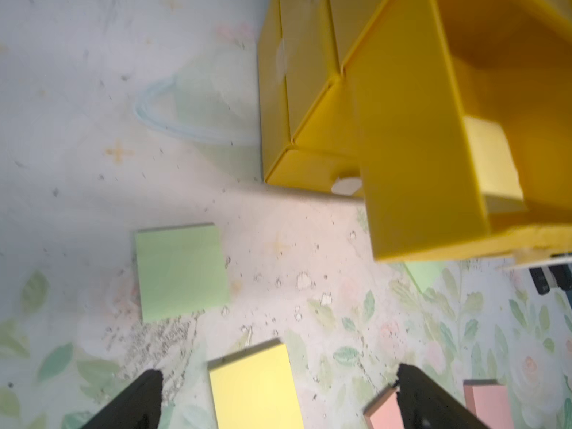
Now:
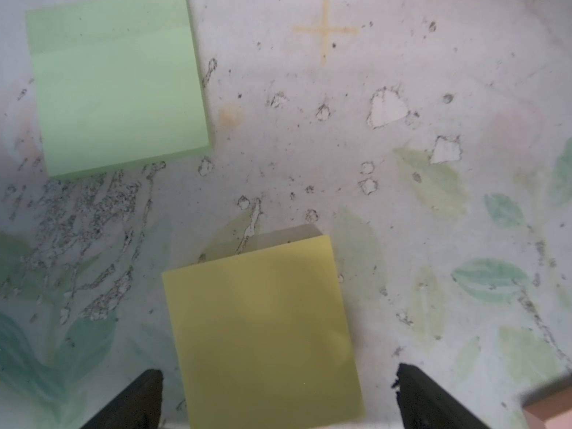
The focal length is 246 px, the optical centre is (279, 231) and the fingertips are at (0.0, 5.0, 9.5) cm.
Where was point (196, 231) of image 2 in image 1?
[220, 346]
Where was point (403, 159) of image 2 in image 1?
[310, 304]
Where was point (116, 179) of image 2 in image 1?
[177, 320]
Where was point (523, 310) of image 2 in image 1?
[359, 368]
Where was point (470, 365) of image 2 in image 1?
[343, 398]
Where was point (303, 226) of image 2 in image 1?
[272, 339]
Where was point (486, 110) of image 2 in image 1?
[339, 282]
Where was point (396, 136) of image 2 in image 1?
[308, 293]
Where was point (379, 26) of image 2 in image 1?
[298, 245]
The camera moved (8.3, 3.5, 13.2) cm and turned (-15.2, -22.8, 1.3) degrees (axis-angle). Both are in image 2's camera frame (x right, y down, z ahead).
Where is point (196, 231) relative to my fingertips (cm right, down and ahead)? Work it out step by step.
Same point in image 1: (220, 346)
Lens distortion: small
With the camera's turn undone = (220, 346) rotated by (15.2, 22.8, -1.3) degrees = (322, 272)
Parallax in x = 322 - 196 = 126 px
Pixels from centre = 322 - 279 = 43 px
Depth = (focal length * move right - pixels from centre * move ahead) / parallax = (246 * 8.3 - 43 * 13.2) / 126 = (2041.8 - 567.6) / 126 = 1474.2 / 126 = 11.7 cm
Right of the camera = (x - centre x) * depth / focal length = (196 - 279) * 11.7 / 246 = -3.9 cm
Down from the camera = (y - centre y) * depth / focal length = (231 - 231) * 11.7 / 246 = 0.0 cm
Offset = (right, down, depth) - fingertips = (-3.9, 0.0, 11.7) - (0.0, 5.0, 9.5) = (-3.9, -5.0, 2.2) cm
Would the fingertips close on that exact spot? no
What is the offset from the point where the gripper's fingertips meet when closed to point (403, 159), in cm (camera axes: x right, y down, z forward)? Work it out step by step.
Same point in image 1: (310, 304)
Lens distortion: small, but non-square pixels can throw off triangulation
Depth ~ 12.0 cm
Right of the camera ~ 6.1 cm
Down from the camera ~ -3.3 cm
Offset = (right, down, depth) - fingertips = (6.1, -3.3, 12.0) - (0.0, 5.0, 9.5) = (6.1, -8.3, 2.5) cm
Would the fingertips close on that exact spot? no
